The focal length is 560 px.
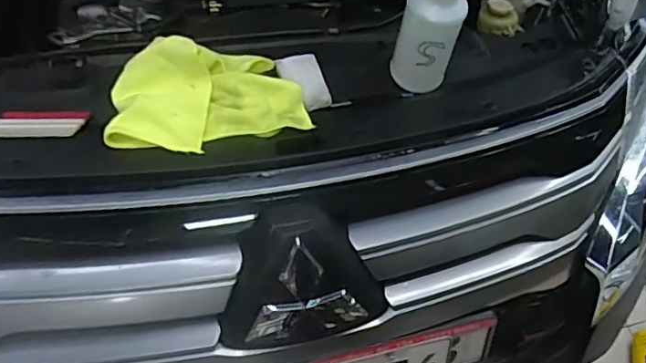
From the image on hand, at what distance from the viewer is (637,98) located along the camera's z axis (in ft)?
2.82

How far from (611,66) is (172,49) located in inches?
25.70

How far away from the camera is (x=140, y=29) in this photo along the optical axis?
3.406 feet

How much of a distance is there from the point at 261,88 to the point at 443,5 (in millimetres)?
268

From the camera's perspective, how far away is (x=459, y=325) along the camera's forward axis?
0.79 metres

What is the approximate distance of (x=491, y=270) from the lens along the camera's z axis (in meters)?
0.79

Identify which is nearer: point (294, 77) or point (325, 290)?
point (325, 290)

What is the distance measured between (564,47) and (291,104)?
1.450 feet

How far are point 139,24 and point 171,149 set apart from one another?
40.7cm

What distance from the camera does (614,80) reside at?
83.3 cm

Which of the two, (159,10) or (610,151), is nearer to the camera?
(610,151)

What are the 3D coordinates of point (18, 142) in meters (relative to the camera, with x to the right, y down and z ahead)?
(-0.362, -0.050, 0.765)

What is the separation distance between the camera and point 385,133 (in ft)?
2.50

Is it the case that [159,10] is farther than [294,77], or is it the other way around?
[159,10]

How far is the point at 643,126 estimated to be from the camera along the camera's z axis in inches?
34.82

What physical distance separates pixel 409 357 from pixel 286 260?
0.24 m

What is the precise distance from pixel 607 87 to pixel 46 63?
843 millimetres

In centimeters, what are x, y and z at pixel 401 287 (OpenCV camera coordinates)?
(10.8, 14.3, 76.6)

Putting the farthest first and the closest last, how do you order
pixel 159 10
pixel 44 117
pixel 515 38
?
1. pixel 159 10
2. pixel 515 38
3. pixel 44 117

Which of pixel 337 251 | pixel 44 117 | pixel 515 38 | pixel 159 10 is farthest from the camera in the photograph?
pixel 159 10

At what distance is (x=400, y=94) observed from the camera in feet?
2.77

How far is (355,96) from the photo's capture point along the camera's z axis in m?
0.84

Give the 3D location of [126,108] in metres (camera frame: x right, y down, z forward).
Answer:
(-0.239, -0.094, 0.757)
